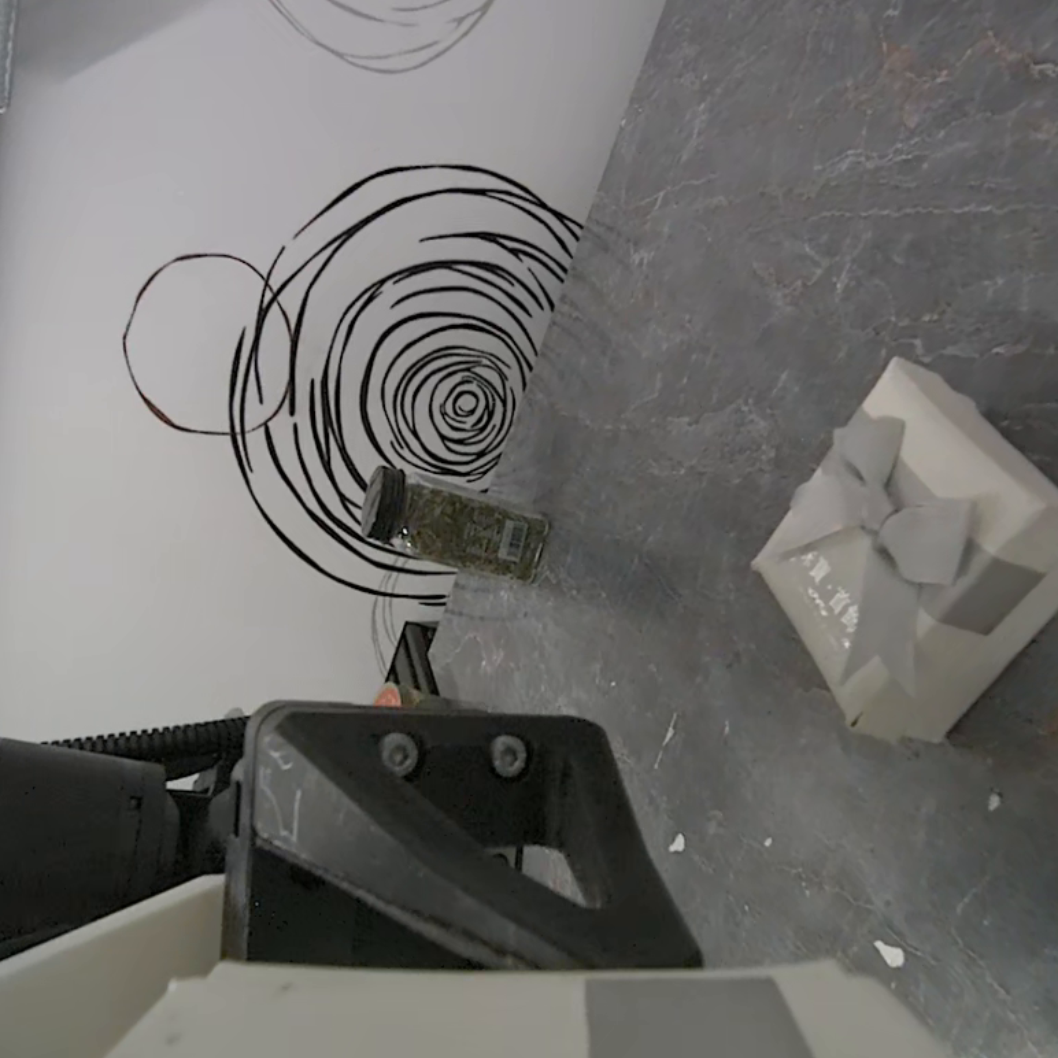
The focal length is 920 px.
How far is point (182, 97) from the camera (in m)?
0.58
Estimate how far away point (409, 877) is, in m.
0.13
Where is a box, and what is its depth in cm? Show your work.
Pixel: (957, 620)
Edges: (816, 479), (1013, 658)
Apparent span = √((1013 − 816)² + (658 − 479)²) = 266 px
Real span ≈ 7.2 cm
Depth = focal length × real span ÷ apparent span = 920 × 7.2 ÷ 266 = 24.9 cm
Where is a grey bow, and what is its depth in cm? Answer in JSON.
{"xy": [921, 535], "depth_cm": 23.7}
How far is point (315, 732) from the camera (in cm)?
15.4
